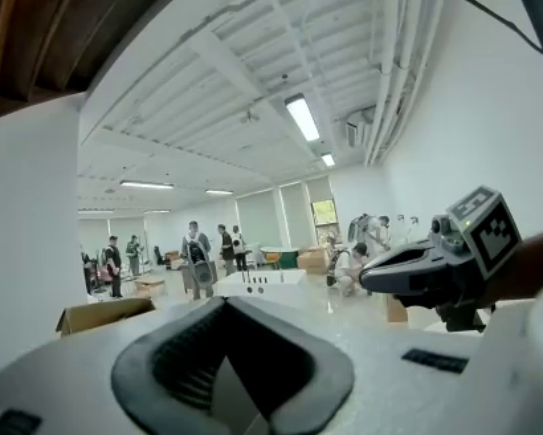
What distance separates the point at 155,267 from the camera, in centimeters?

About 494.0 cm

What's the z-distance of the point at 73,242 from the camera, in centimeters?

About 100.3 cm

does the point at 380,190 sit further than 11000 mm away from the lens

No

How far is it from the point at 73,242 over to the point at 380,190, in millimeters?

About 5620 mm

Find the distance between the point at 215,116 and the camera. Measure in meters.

About 2.270 m

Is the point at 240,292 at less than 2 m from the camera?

No

